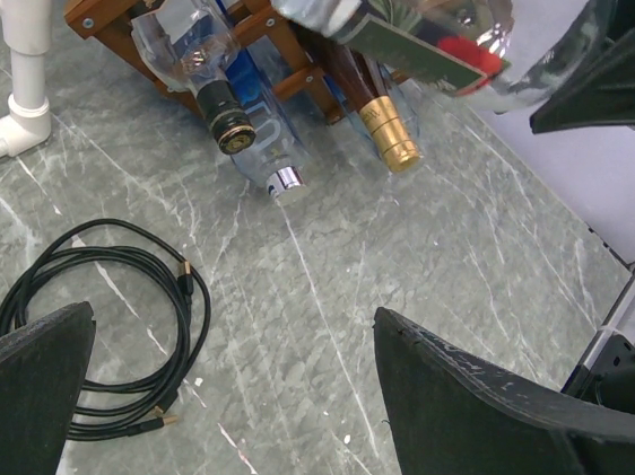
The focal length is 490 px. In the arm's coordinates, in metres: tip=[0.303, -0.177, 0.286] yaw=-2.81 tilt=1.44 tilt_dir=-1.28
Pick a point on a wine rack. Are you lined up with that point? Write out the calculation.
Wine rack: pixel (95, 11)
Going straight down, the gripper lands at: (135, 458)
Error right in the picture ≈ -0.082 m
Error up in the picture ≈ 0.264 m
Picture right, in the arm's axes = (cos(yaw), sin(yaw)) = (cos(-2.81), sin(-2.81)) = (-0.946, -0.326)
Picture up, in the arm's axes = (-sin(yaw), cos(yaw)) = (0.326, -0.946)
Move = error right × picture right + error up × picture up = -0.082 × (-0.946, -0.326) + 0.264 × (0.326, -0.946) = (0.164, -0.223) m
Goal = tip + move = (0.303, -0.177) + (0.164, -0.223) = (0.467, -0.400) m
Length of the move = √(0.164² + (-0.223)²) = 0.277 m
Lined up (within 0.02 m)? 0.277 ≥ 0.02, so no
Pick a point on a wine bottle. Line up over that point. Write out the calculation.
Wine bottle: pixel (350, 70)
Going straight down, the gripper lands at: (135, 458)
Error right in the picture ≈ 0.133 m
Error up in the picture ≈ 0.311 m
Picture right, in the arm's axes = (cos(yaw), sin(yaw)) = (cos(-2.81), sin(-2.81)) = (-0.946, -0.326)
Picture up, in the arm's axes = (-sin(yaw), cos(yaw)) = (0.326, -0.946)
Move = error right × picture right + error up × picture up = 0.133 × (-0.946, -0.326) + 0.311 × (0.326, -0.946) = (-0.024, -0.338) m
Goal = tip + move = (0.303, -0.177) + (-0.024, -0.338) = (0.279, -0.515) m
Length of the move = √((-0.024)² + (-0.338)²) = 0.339 m
Lined up before the move (within 0.02 m)? 0.339 ≥ 0.02, so no
